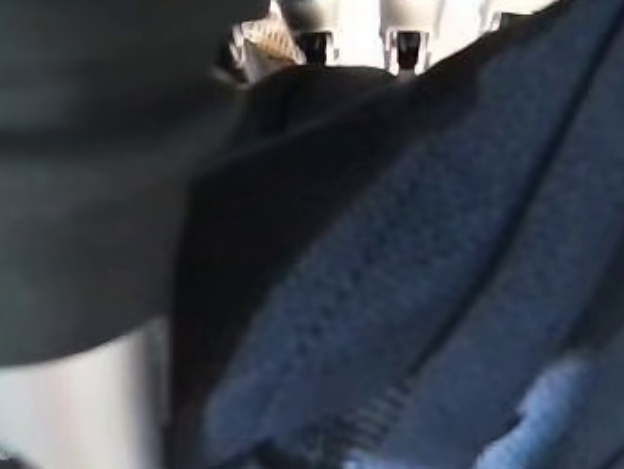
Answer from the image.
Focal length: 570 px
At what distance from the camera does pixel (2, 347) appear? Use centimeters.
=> Around 7.0 centimeters.
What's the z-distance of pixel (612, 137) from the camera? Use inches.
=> Around 3.2 inches.
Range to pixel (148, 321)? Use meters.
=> Around 0.076 meters.
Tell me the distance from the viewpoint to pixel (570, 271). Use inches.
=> Around 3.2 inches.
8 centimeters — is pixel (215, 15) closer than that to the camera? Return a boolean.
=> True
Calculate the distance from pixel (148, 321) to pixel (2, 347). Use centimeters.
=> Around 1.7 centimeters.
